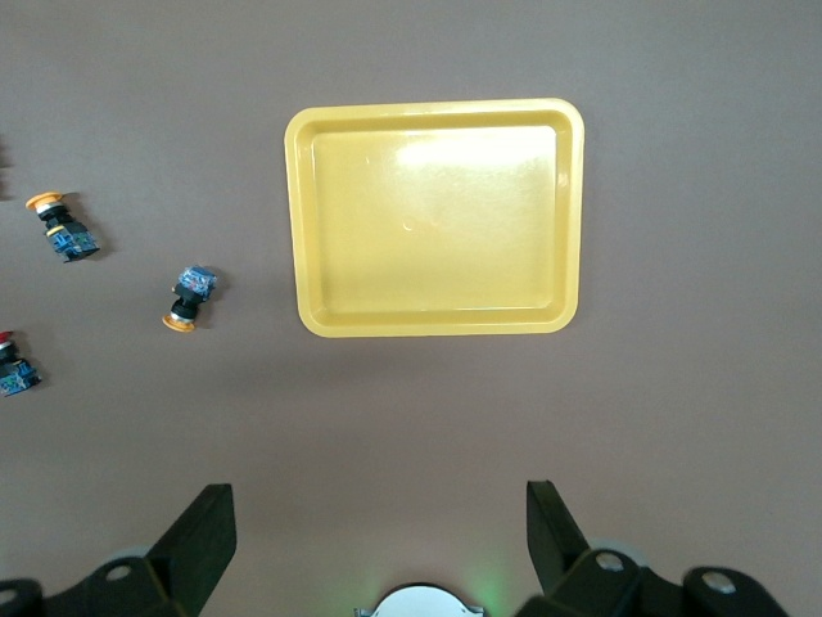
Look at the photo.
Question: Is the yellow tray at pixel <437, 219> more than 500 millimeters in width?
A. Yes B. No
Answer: B

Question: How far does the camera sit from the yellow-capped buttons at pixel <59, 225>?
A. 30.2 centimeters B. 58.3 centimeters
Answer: B

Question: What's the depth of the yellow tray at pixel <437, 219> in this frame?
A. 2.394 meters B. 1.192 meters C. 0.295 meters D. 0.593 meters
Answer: D

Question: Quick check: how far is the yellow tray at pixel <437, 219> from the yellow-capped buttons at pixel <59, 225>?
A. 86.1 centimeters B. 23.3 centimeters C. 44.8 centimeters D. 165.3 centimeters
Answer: C

